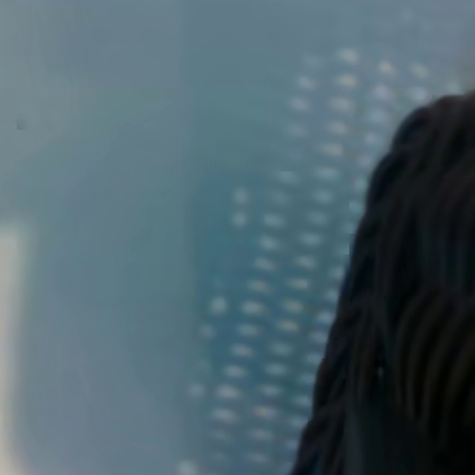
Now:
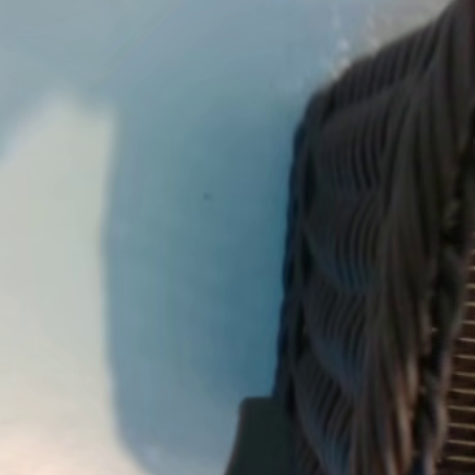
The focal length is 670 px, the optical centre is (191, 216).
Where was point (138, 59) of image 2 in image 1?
out of view
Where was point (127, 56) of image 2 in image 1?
out of view
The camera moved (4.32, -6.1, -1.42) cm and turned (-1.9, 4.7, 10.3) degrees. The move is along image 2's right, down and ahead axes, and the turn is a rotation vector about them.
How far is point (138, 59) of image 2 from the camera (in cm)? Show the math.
Same point in image 1: out of view, so can't triangulate
Estimated depth: about 18.3 cm
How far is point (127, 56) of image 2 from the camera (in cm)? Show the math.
Same point in image 1: out of view, so can't triangulate
Estimated depth: about 18.2 cm
